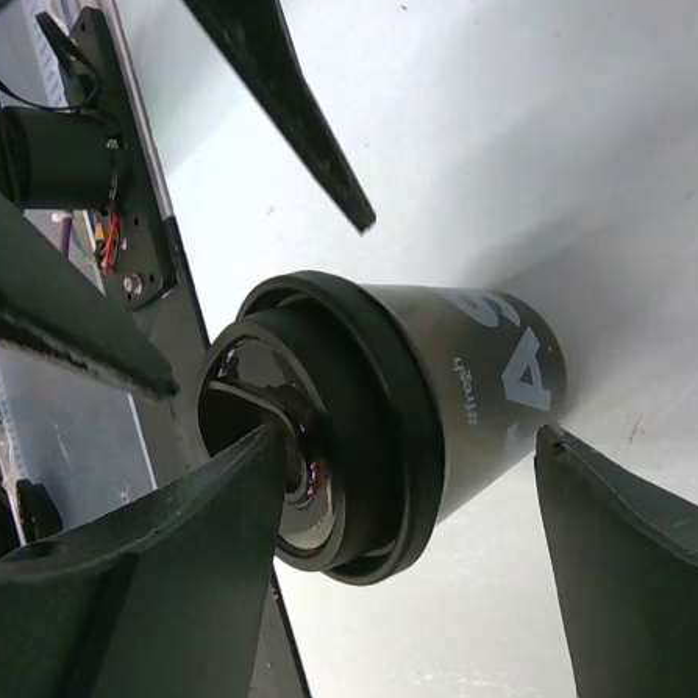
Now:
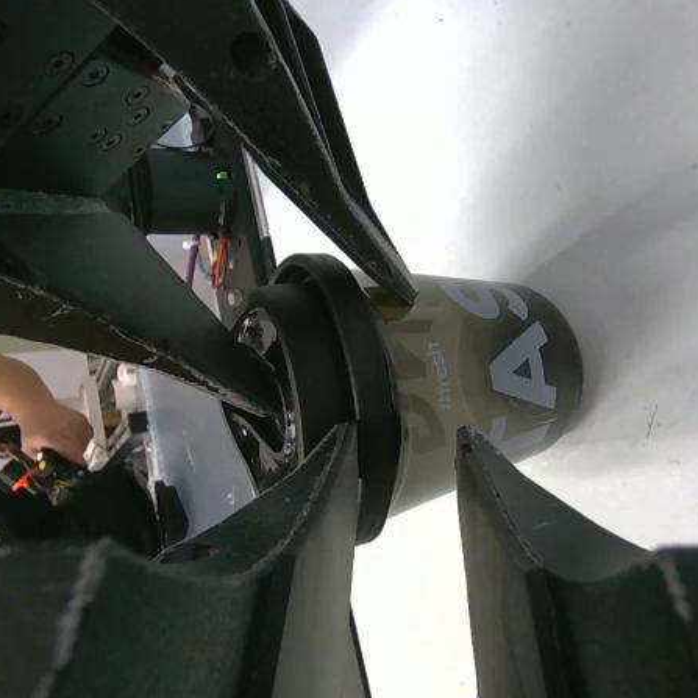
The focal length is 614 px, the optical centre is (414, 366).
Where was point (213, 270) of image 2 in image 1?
[97, 250]
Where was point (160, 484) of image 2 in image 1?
[24, 483]
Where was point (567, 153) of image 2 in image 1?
[550, 164]
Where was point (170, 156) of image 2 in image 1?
[47, 119]
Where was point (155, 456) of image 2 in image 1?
[11, 451]
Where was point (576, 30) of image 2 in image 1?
[564, 40]
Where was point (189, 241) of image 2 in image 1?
[61, 213]
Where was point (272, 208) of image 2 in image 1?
[176, 184]
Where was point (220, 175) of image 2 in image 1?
[110, 144]
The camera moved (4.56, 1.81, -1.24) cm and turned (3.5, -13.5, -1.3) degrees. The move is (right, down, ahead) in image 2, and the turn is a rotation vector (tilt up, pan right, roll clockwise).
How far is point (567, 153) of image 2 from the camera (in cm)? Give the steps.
In image 1: (550, 164)
Lens distortion: small
Without the rotation = (550, 164) rotated by (-3.5, 13.5, 1.3) degrees = (714, 195)
Shift in x = 714 - 567 = 147 px
Pixels from centre = 714 - 414 = 300 px
Depth = (focal length × move right - pixels from centre × move ahead) / shift = (614 × 4.56 - 300 × (-1.24)) / 147 = (2799.84 - (-372)) / 147 = 3171.84 / 147 = 21.6 cm
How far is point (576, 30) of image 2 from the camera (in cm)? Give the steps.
In image 1: (564, 40)
Lens distortion: small
Without the rotation = (564, 40) rotated by (-3.5, 13.5, 1.3) degrees = (730, 65)
Shift in x = 730 - 576 = 154 px
Pixels from centre = 730 - 414 = 316 px
Depth = (focal length × move right - pixels from centre × move ahead) / shift = (614 × 4.56 - 316 × (-1.24)) / 154 = (2799.84 - (-391.84)) / 154 = 3191.68 / 154 = 20.7 cm
